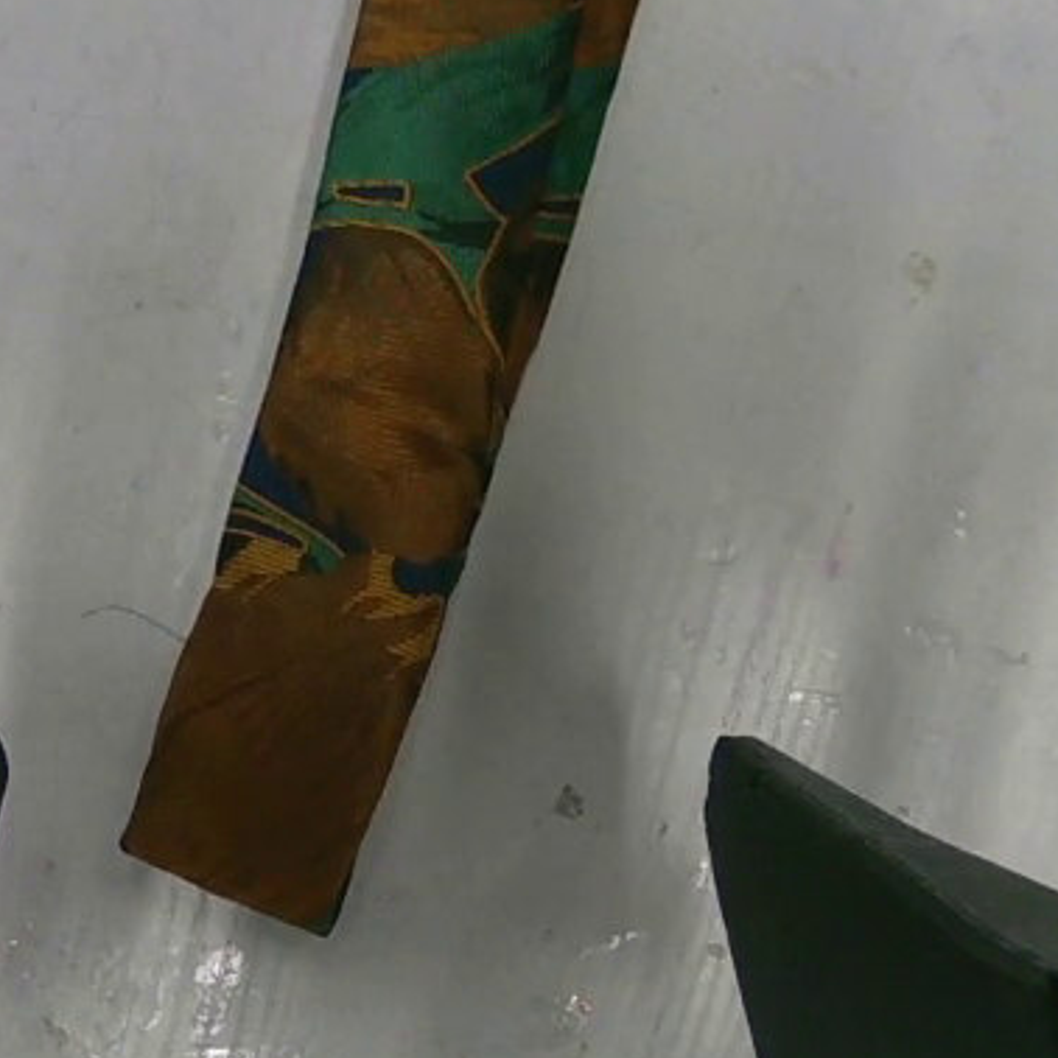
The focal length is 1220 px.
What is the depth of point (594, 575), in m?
0.181
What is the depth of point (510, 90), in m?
0.165
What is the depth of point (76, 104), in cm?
18.0
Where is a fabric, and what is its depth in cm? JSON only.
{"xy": [496, 9], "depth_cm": 16.6}
